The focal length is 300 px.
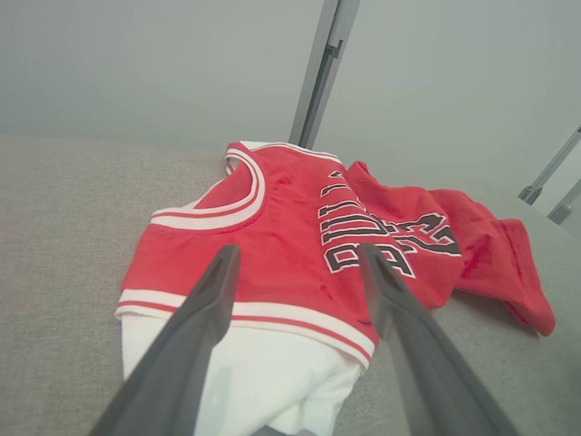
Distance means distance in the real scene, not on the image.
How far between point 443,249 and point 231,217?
172 millimetres

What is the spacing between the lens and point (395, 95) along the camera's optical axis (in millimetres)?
701

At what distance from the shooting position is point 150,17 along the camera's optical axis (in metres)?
0.48

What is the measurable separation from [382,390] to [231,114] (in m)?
0.57

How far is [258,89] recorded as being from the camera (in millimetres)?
602

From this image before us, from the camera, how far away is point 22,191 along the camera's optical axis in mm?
232

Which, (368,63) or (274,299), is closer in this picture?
(274,299)

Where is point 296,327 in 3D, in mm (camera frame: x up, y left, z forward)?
(-65, -3, 174)

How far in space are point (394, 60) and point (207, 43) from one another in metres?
0.39

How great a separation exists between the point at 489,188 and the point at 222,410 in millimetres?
623

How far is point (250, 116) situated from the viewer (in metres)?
0.63

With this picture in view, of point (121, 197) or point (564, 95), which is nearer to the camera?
point (121, 197)

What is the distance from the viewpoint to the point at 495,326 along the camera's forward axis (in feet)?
0.76

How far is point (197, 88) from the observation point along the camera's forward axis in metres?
0.56

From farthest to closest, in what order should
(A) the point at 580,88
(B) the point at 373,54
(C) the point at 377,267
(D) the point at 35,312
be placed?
(A) the point at 580,88
(B) the point at 373,54
(D) the point at 35,312
(C) the point at 377,267

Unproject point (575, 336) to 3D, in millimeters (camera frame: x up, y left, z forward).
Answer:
(-111, -269, 253)

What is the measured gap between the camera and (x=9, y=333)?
0.15m

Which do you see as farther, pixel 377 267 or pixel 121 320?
pixel 121 320

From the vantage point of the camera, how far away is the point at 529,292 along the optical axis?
227 millimetres

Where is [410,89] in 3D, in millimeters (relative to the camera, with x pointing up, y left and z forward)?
(304, -285, 702)

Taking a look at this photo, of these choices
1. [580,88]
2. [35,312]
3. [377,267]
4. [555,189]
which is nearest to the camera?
[377,267]

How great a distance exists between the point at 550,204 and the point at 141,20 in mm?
1330

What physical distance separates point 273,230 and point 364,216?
0.08 meters
